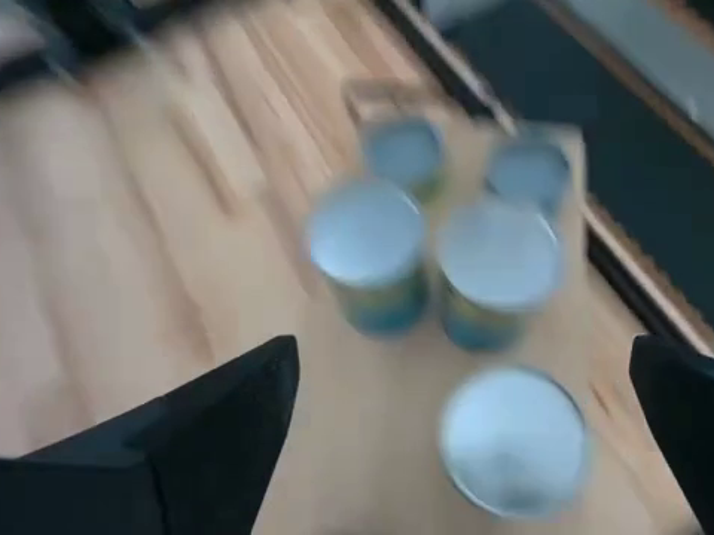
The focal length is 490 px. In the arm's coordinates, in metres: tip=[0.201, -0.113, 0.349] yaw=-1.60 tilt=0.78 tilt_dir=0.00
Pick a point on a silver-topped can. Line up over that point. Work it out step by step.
Silver-topped can: at (513, 431)
Spot straight below the gripper: (459, 424)
Gap right in the image ~ 0.026 m
Gap up in the image ~ -0.003 m
Image right, in the arm's axes = (cos(yaw), sin(yaw)) = (cos(-1.60), sin(-1.60)) = (-0.029, -1.000)
Image up, in the arm's axes = (-sin(yaw), cos(yaw)) = (1.000, -0.029)
Move = gap right * image right + gap up * image up = 0.026 * (-0.029, -1.000) + (-0.003) * (1.000, -0.029) = (-0.004, -0.026) m
Goal = tip + move = (0.201, -0.113) + (-0.004, -0.026) = (0.197, -0.139) m
Distance to move = sqrt((-0.004)**2 + (-0.026)**2) = 0.026 m
Lined up to begin with (within 0.02 m)? 0.026 >= 0.02, so no
